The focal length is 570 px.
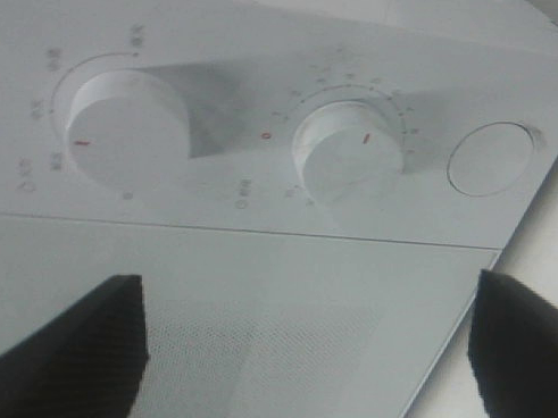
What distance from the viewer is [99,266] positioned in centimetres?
23.2

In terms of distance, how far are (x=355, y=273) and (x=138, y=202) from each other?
99 millimetres

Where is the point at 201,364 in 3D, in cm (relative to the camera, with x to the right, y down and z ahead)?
(-3.7, 7.4, 28.0)

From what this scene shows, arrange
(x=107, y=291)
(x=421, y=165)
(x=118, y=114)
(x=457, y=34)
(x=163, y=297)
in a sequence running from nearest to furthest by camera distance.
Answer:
1. (x=107, y=291)
2. (x=118, y=114)
3. (x=457, y=34)
4. (x=421, y=165)
5. (x=163, y=297)

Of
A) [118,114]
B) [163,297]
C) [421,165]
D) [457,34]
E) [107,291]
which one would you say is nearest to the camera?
[107,291]

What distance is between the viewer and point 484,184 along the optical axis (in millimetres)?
228

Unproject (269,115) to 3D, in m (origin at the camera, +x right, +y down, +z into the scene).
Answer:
(-0.003, -0.032, 0.194)

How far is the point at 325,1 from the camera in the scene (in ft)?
0.61

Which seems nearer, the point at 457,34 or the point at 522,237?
the point at 457,34

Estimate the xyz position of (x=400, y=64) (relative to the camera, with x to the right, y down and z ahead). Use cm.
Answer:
(4.1, -4.9, 18.8)

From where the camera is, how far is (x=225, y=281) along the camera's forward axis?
0.25 metres

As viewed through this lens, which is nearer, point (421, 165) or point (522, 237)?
point (421, 165)

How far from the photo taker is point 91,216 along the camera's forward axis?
214mm

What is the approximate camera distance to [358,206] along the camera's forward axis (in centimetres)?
22.6

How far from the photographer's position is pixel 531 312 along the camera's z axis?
3.84 inches

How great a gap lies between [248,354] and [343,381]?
5.8 cm

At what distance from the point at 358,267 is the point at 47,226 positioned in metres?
0.13

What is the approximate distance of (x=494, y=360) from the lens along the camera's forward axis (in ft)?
0.36

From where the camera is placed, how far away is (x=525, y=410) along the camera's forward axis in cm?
9.8

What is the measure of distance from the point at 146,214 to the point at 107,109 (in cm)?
5.8

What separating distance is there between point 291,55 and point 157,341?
0.15m

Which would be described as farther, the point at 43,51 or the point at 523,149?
the point at 523,149

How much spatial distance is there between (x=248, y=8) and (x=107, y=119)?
54mm
